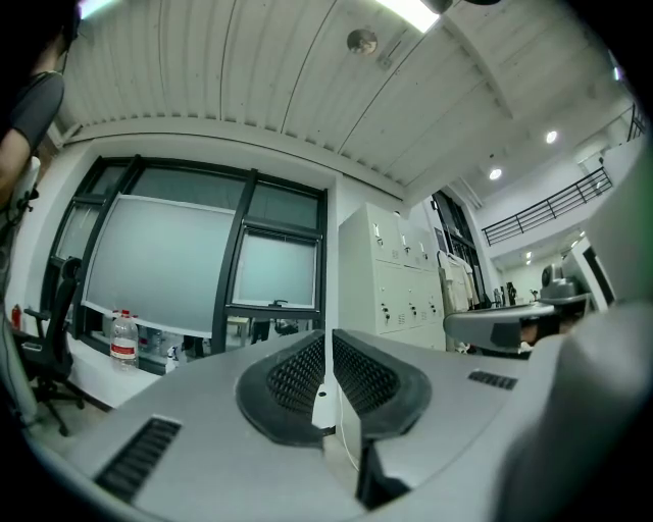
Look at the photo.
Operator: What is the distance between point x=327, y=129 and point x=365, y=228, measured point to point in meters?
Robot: 1.32 metres.
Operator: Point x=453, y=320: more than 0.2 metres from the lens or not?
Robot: No.
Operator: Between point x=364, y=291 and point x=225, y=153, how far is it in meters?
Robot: 1.92 metres.
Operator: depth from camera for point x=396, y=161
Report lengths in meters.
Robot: 1.79 metres.
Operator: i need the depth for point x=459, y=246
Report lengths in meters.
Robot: 3.62 metres.
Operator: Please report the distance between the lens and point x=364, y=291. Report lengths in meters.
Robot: 0.93 metres.
